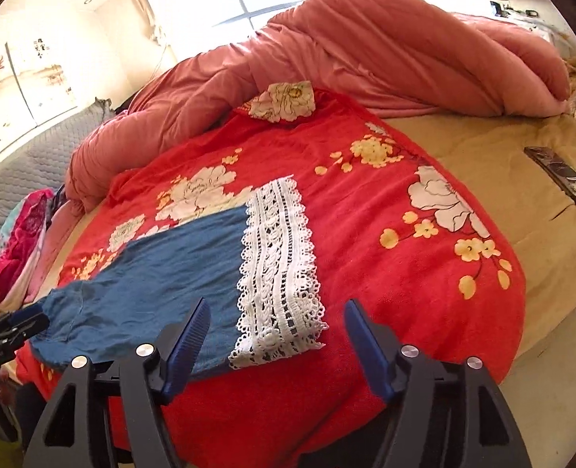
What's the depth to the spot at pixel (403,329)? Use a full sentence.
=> The spot at pixel (403,329) appears at a camera distance of 13.5 cm.
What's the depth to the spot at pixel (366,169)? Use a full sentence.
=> The spot at pixel (366,169) appears at a camera distance of 28.9 cm.
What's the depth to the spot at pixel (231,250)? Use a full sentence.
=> The spot at pixel (231,250) appears at a camera distance of 24.5 cm.
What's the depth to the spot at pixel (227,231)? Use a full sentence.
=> The spot at pixel (227,231) appears at a camera distance of 26.8 cm.
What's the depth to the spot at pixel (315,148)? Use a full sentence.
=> The spot at pixel (315,148) appears at a camera distance of 36.6 cm.
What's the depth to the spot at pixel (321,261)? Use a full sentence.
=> The spot at pixel (321,261) appears at a camera distance of 19.8 cm.
